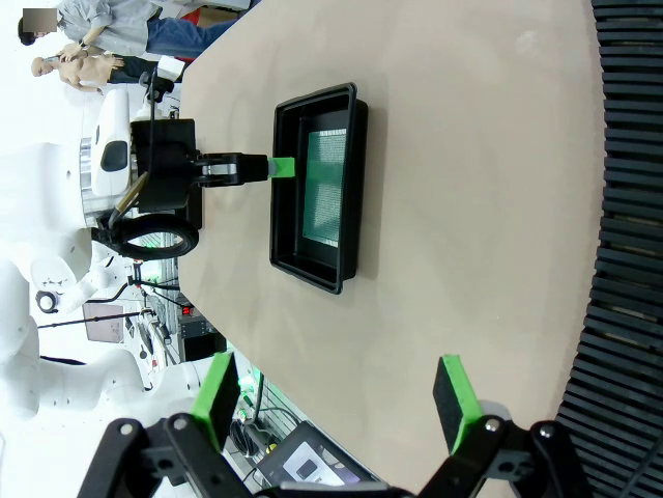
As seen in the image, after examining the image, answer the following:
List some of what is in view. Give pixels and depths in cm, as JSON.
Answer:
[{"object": "small screen", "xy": [310, 469], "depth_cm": 63.6}]

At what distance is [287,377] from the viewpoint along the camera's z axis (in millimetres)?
496

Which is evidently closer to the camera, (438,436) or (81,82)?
(438,436)

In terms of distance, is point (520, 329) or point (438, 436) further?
point (438, 436)

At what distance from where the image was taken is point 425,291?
0.293 m

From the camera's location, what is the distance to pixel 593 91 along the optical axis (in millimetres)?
167

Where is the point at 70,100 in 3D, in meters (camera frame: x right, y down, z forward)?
(-2.300, -1.399, 2.493)

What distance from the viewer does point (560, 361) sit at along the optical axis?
201mm

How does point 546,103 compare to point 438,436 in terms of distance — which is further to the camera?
point 438,436

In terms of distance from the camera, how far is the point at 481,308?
25.1cm

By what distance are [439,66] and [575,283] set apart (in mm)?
189

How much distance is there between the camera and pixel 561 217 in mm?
197

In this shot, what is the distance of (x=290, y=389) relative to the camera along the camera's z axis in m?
0.492

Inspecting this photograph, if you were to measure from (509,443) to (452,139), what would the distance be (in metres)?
0.227

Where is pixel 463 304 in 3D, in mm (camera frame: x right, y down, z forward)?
(99, 35, 264)

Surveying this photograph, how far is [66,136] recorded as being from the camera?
254.6 cm

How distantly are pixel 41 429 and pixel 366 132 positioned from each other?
4064 mm

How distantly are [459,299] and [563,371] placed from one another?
9.6 cm
